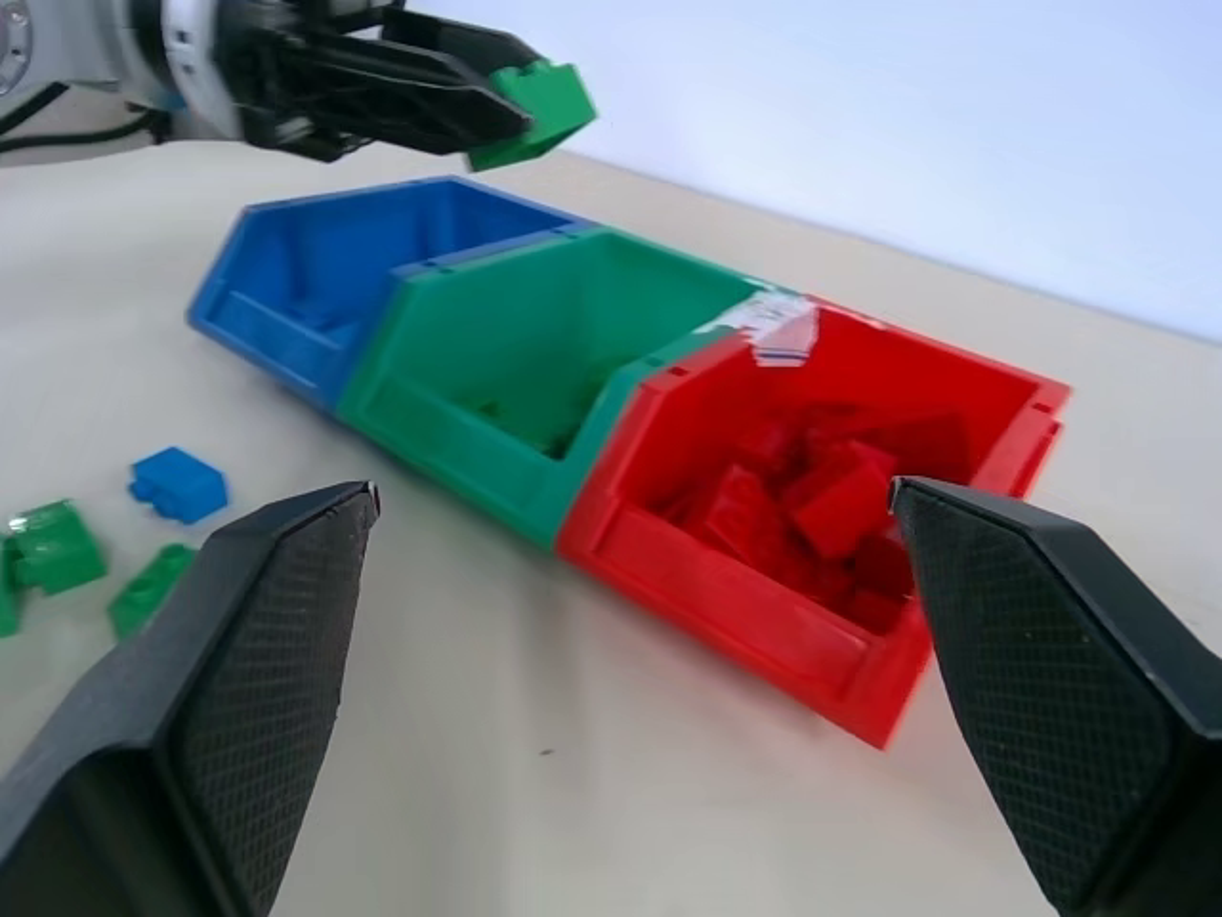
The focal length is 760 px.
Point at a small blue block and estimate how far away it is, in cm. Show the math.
Position in the image: (184, 488)
Endpoints: (137, 463), (218, 509)
Size in the image = √((218 - 137)² + (509 - 463)²) = 93 px
Real size ≈ 3.5 cm
Depth = focal length × real size / size in the image = 760 × 3.5 / 93 = 28.6 cm
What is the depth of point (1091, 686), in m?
0.064
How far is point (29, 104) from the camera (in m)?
0.271
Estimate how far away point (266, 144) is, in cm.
25.8
